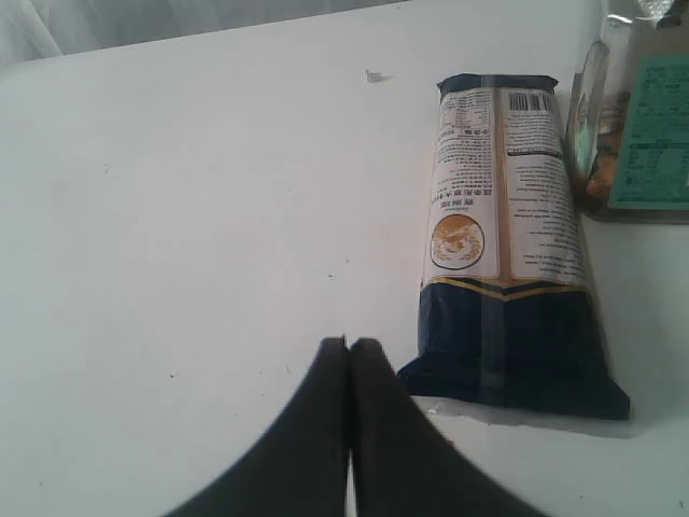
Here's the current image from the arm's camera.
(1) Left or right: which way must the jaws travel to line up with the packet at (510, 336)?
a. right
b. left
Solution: a
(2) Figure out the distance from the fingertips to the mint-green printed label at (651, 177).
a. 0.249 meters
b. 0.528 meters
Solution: a
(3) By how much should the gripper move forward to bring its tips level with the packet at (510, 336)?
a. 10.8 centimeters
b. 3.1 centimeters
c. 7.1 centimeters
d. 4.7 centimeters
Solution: a
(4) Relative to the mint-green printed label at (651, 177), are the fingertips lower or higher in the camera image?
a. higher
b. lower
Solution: b
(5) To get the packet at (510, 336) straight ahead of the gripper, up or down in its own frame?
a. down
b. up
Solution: a
